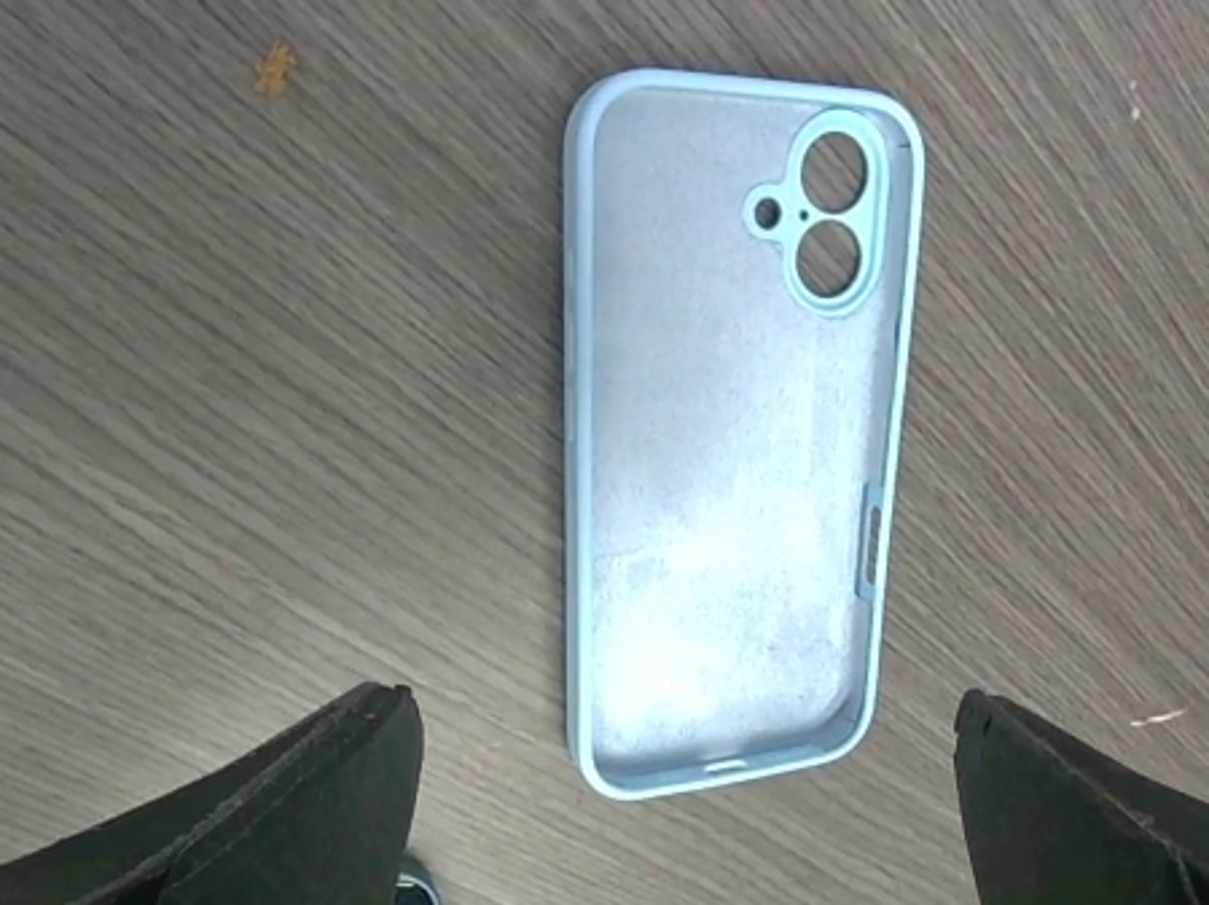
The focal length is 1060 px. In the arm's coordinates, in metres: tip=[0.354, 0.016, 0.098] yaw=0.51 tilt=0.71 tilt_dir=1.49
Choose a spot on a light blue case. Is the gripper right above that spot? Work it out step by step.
Light blue case: pixel (734, 382)
Where the gripper would land: (518, 561)
Gap right in the picture ≈ 0.048 m
Gap up in the picture ≈ 0.035 m
Picture right, in the arm's axes = (cos(yaw), sin(yaw)) = (cos(0.51), sin(0.51)) = (0.873, 0.488)
Picture up, in the arm's axes = (-sin(yaw), cos(yaw)) = (-0.488, 0.873)
Move = gap right × picture right + gap up × picture up = 0.048 × (0.873, 0.488) + 0.035 × (-0.488, 0.873) = (0.025, 0.054) m
Goal = tip + move = (0.354, 0.016) + (0.025, 0.054) = (0.379, 0.070) m
Length of the move = √(0.025² + 0.054²) = 0.060 m
Lined up (within 0.02 m)? 0.060 ≥ 0.02, so no
